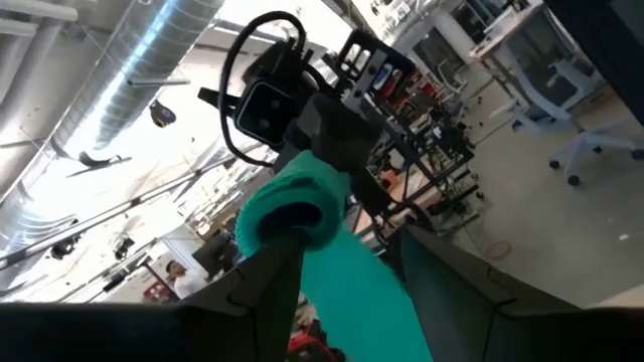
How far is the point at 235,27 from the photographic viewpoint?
3.184 metres

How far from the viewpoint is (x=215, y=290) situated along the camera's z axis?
0.207 feet

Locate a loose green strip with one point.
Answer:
(354, 293)

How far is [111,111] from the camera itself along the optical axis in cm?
257.1

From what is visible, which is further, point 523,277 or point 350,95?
point 523,277

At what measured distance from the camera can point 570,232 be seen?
6.694 ft

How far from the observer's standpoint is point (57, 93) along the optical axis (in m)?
2.407

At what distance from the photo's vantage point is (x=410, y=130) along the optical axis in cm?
300.2

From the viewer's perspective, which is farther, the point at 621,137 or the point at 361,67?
the point at 621,137

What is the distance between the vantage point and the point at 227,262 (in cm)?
419.7

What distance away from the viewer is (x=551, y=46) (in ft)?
7.986

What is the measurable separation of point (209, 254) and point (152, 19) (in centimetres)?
278.1

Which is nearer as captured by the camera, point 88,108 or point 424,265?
point 424,265

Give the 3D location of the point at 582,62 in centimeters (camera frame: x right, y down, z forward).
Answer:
(182.9, -85.7, 228.2)

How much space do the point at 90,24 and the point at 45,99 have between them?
0.666 m

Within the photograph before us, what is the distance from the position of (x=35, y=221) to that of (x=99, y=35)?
5.989 feet

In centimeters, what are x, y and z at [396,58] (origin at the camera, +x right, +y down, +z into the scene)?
(5.5, -9.4, 24.3)

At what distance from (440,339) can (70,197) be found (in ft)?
12.566
